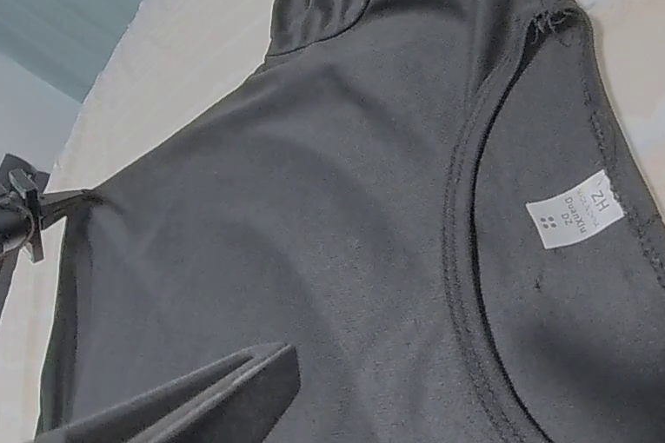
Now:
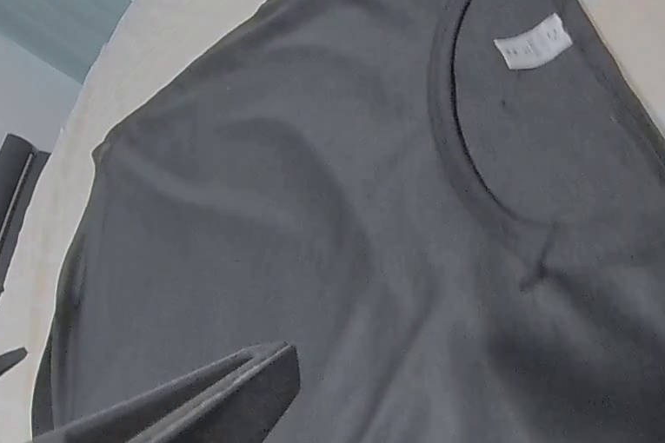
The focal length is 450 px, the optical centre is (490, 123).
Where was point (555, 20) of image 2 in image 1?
[601, 179]
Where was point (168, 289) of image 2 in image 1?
hidden
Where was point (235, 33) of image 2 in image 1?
[222, 104]
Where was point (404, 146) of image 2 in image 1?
[415, 318]
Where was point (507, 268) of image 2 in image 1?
out of view
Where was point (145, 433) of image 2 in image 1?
on the gripper
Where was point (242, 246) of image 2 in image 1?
hidden
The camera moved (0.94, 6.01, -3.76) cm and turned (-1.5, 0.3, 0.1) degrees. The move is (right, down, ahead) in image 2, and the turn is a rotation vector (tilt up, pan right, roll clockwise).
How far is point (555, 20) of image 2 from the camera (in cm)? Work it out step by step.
In image 1: (601, 179)
Lens distortion: small
Corrected for the turn = (601, 179) rotated by (1.5, -0.3, -0.1) degrees = (598, 167)
Shift in y = 167 - 20 = 147 px
Pixels from centre = 167 - 123 = 44 px
Depth = (focal length × move down - pixels from centre × move ahead) / shift = (450 × 6.01 - 44 × (-3.76)) / 147 = (2704.5 - (-165.44)) / 147 = 2869.94 / 147 = 19.5 cm
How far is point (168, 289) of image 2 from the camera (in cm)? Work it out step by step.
In image 1: hidden, so can't triangulate
Estimated depth ≈ 25.3 cm
